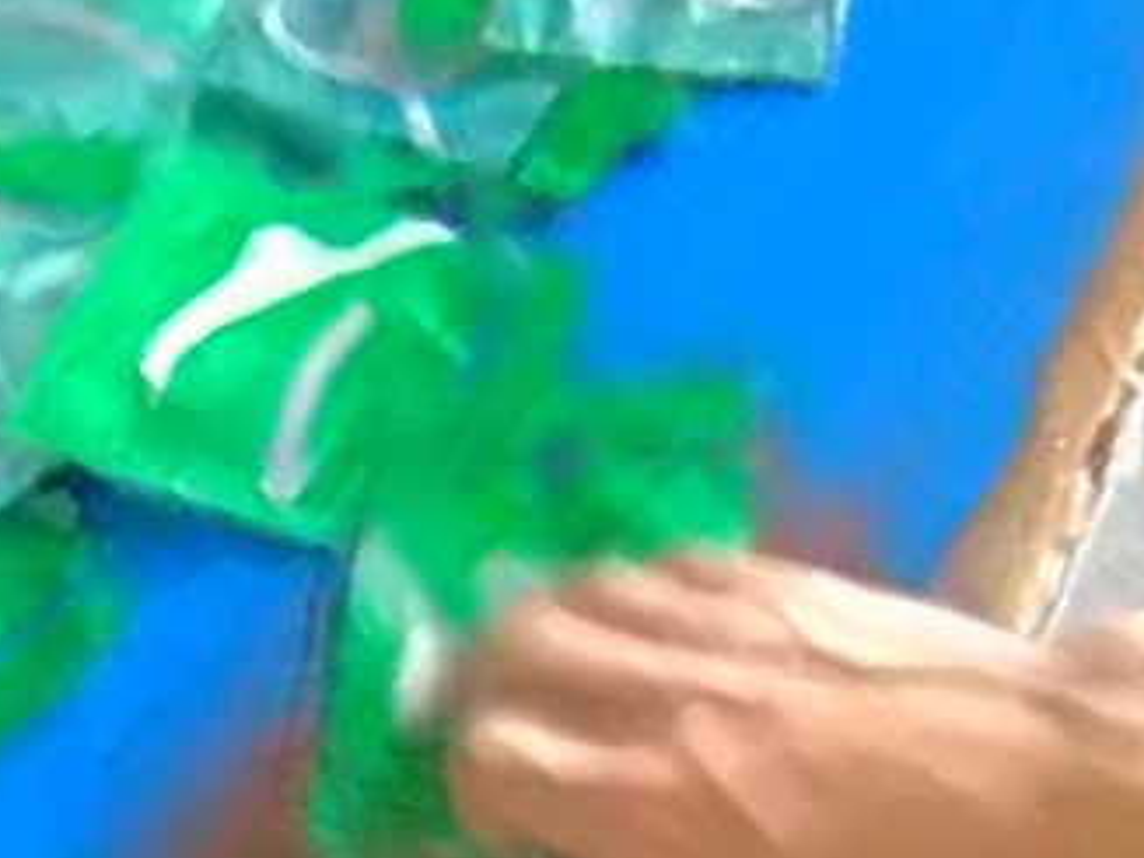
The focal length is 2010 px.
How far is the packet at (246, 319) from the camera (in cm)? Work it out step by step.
Endpoints: (61, 308), (438, 460)
True size ~ 11.0 cm
Size in the image = sqrt((438 - 61)**2 + (460 - 308)**2) = 406 px
Distance from the camera = focal length * true size / size in the image = 2010 * 11.0 / 406 = 54.5 cm
